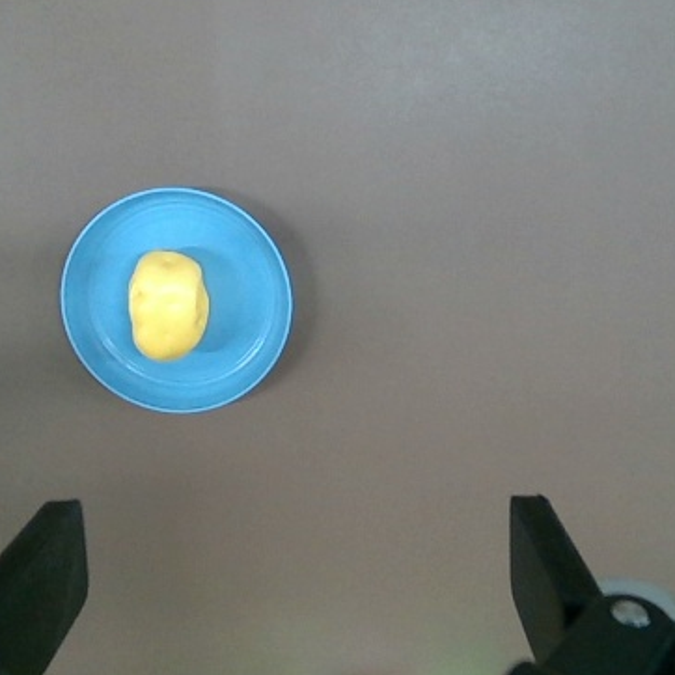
The remaining forward travel before the fingers are even with the lumpy yellow potato at pixel 168,299 is 42.3 cm.
Lining my fingers up with the lumpy yellow potato at pixel 168,299 takes a sideways move of 12.9 cm left.
